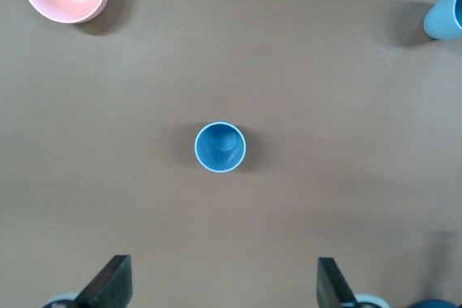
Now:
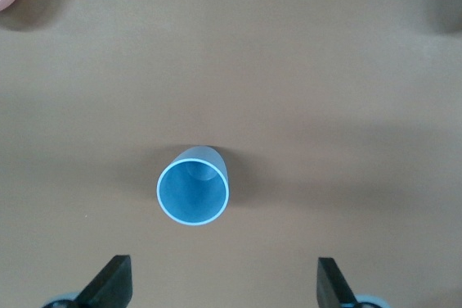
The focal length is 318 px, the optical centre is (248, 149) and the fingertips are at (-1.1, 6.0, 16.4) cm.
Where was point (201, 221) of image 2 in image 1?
[225, 169]
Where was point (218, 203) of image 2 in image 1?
[238, 157]
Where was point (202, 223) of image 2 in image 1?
[225, 171]
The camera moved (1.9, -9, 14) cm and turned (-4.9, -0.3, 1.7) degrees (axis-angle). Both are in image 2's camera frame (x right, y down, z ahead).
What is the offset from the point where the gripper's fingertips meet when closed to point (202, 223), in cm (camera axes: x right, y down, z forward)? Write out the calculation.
Match in image 1: (225, 171)
Lens distortion: small
With the camera's turn undone = (225, 171) rotated by (4.9, 0.3, -1.7) degrees = (227, 144)
Shift in y = 144 − 223 = -79 px
Pixels from centre = 144 − 149 = -5 px
Depth = (focal length × move down − pixels from centre × move ahead) / shift = (318 × (-9) − (-5) × 14) / (-79) = (-2862 − (-70)) / (-79) = -2792 / (-79) = 35.3 cm
Right of the camera = (x − centre x) × depth / focal length = (202 − 248) × 35.3 / 318 = -5.1 cm
Down from the camera = (y − centre y) × depth / focal length = (223 − 149) × 35.3 / 318 = 8.2 cm
Offset = (right, down, depth) − fingertips = (-5.1, 8.2, 35.3) − (-1.1, 6.0, 16.4) = (-4.0, 2.2, 18.9) cm
Between the fingers? no
